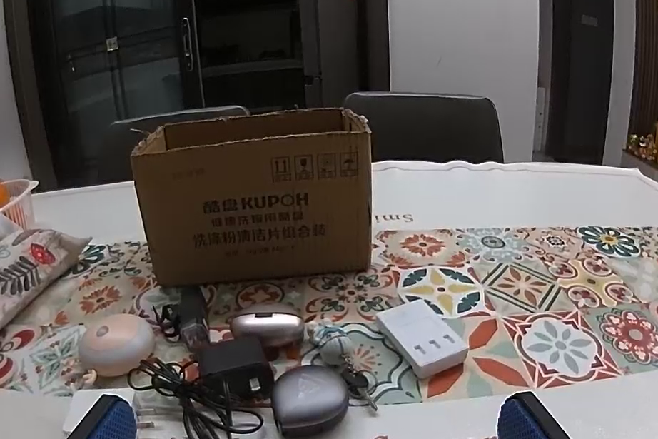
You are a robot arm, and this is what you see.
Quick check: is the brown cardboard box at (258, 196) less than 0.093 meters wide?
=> No.
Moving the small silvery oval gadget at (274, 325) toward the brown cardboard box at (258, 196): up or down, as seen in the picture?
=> up
